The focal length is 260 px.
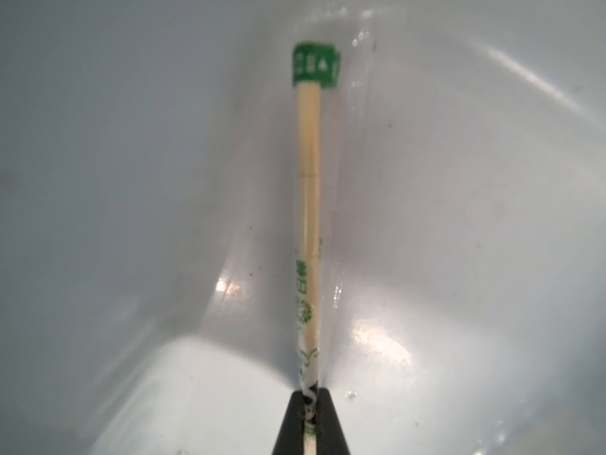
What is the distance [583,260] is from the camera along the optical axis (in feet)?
0.24

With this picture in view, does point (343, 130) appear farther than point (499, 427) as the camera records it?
No

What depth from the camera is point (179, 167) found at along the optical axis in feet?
0.24

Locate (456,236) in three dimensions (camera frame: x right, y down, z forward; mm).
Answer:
(45, 3, 74)

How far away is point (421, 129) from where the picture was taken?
0.07 metres

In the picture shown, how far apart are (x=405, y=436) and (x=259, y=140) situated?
0.12m

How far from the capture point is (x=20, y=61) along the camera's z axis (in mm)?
66

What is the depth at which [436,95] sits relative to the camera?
0.06m

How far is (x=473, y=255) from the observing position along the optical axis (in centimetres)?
7.6

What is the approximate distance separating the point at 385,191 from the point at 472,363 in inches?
2.73

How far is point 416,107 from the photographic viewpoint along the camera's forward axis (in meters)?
0.06

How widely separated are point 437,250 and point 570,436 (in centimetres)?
10.1

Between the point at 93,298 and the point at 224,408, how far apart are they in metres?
0.06

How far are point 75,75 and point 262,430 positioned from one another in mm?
130

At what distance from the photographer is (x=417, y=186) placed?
70mm

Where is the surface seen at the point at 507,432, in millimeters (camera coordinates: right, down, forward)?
(84, 79, 99)

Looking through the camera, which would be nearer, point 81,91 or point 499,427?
point 81,91

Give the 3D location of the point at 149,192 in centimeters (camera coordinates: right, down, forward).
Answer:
(-4.4, -0.9, 7.5)

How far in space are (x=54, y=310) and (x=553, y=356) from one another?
17.5 cm

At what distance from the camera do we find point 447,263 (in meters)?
0.08
